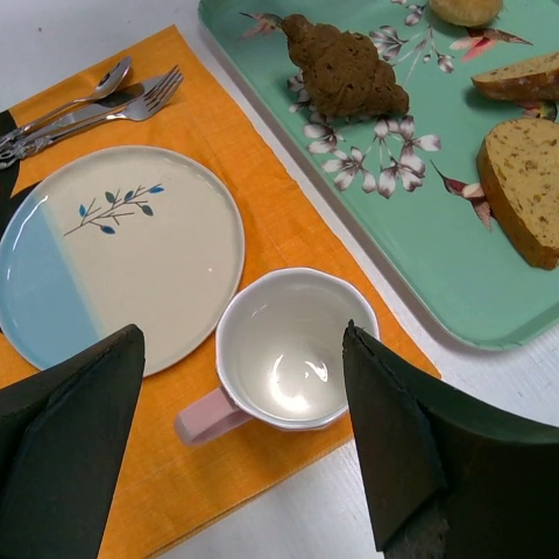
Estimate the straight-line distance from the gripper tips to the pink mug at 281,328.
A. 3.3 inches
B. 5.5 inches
B
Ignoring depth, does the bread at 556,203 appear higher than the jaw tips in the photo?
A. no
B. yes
B
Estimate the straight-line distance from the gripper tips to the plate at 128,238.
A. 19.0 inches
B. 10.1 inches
B
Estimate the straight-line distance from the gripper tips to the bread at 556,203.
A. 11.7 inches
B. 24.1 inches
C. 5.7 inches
A
